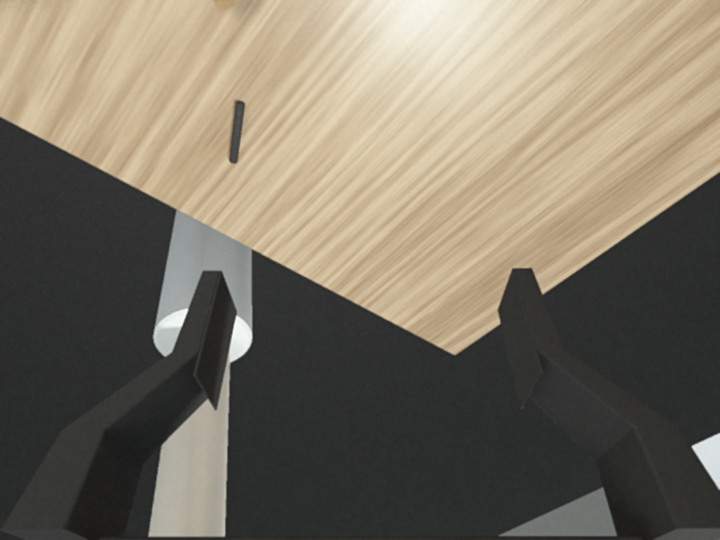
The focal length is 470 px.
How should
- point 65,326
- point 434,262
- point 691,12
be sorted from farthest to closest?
1. point 65,326
2. point 434,262
3. point 691,12

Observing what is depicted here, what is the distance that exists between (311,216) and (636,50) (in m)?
0.274

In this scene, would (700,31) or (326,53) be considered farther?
(700,31)

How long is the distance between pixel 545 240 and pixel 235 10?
13.40 inches

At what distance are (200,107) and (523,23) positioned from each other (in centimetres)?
22.5

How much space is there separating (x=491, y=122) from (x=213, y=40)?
0.208 m

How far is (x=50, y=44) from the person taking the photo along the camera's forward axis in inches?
10.98

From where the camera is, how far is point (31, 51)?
0.280 m

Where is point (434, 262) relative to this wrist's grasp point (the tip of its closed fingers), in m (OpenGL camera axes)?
(0.071, 0.014, -0.315)

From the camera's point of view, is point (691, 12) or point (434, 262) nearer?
point (691, 12)

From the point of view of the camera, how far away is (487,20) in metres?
0.312

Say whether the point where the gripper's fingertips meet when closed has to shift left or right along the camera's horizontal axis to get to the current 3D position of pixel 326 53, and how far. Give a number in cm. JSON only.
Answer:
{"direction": "left", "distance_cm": 2.4}

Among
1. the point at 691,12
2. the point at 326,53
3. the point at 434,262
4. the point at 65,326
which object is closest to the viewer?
the point at 326,53

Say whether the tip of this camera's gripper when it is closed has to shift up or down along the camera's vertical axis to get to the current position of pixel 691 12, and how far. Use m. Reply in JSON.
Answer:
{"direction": "up", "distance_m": 0.188}

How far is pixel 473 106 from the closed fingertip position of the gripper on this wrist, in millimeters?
259

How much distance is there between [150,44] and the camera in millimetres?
288

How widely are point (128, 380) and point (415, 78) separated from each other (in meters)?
2.018

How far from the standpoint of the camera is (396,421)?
8.565 feet

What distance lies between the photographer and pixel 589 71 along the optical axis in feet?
1.147

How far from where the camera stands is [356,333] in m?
2.019

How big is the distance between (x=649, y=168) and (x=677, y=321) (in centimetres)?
242.0

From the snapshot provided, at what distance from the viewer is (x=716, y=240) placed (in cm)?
200.5

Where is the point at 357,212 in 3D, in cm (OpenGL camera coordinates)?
(-0.2, 4.9, -40.2)

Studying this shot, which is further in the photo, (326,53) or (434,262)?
(434,262)

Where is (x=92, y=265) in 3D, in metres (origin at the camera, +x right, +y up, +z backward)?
(-0.875, 0.015, -1.541)

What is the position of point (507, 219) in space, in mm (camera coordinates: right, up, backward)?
(137, 47, -437)

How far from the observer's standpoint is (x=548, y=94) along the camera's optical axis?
35.7 cm
